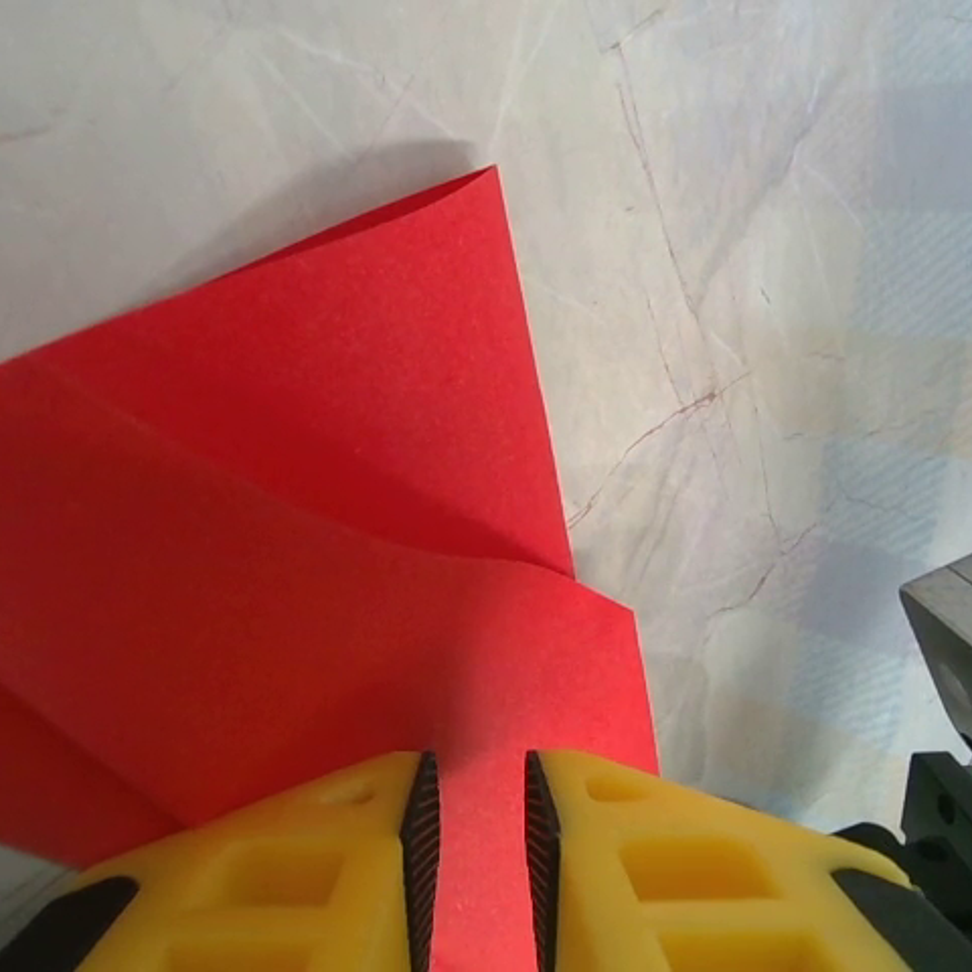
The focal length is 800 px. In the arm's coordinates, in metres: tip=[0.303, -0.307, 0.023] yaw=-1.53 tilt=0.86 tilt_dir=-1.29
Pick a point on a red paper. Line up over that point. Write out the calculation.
Red paper: pixel (126, 572)
Spot straight below the gripper: (446, 771)
Offset right in the image ≈ -0.035 m
Offset up in the image ≈ 0.036 m
Image right, in the arm's axes = (cos(yaw), sin(yaw)) = (cos(-1.53), sin(-1.53)) = (0.041, -0.999)
Image up, in the arm's axes = (-sin(yaw), cos(yaw)) = (0.999, 0.041)
Move = offset right × image right + offset up × image up = -0.035 × (0.041, -0.999) + 0.036 × (0.999, 0.041) = (0.035, 0.036) m
Target = tip + move = (0.303, -0.307) + (0.035, 0.036) = (0.338, -0.271) m
Length of the move = √(0.035² + 0.036²) = 0.050 m
Lined up before moving (within 0.02 m)? 0.050 ≥ 0.02, so no
